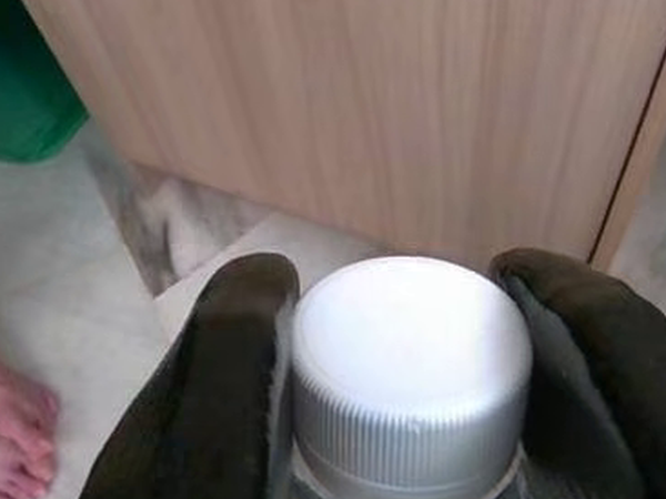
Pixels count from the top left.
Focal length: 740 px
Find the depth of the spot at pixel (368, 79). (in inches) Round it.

21in

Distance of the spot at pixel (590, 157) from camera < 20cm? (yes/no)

no

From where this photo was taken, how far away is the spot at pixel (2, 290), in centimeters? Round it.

90cm

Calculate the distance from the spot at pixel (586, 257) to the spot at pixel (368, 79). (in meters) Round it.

0.24m

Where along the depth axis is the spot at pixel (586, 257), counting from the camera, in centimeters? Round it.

62cm

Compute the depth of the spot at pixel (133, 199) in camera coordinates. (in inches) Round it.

37in

